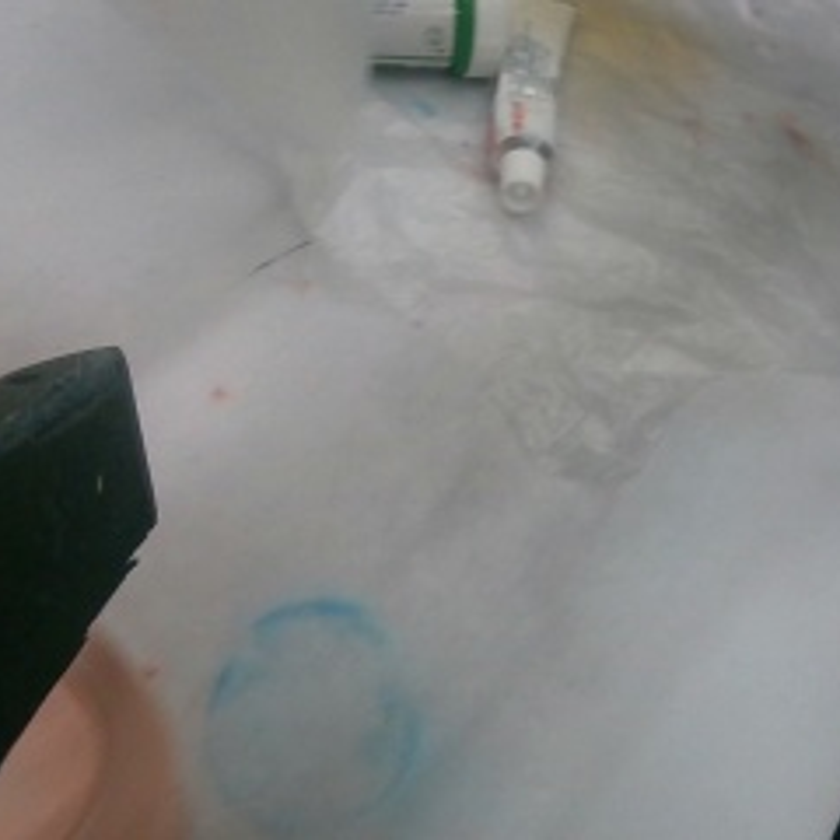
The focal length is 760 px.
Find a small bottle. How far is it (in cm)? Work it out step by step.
Location: (428, 47)
Edge pixels: (372, 38), (505, 38)
Apparent size = 505 − 372 = 133 px
Real size ≈ 4.8 cm
Depth = focal length × real size ÷ apparent size = 760 × 4.8 ÷ 133 = 27.4 cm
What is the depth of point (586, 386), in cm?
22.3
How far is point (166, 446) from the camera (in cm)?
19.2
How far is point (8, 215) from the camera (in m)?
0.22
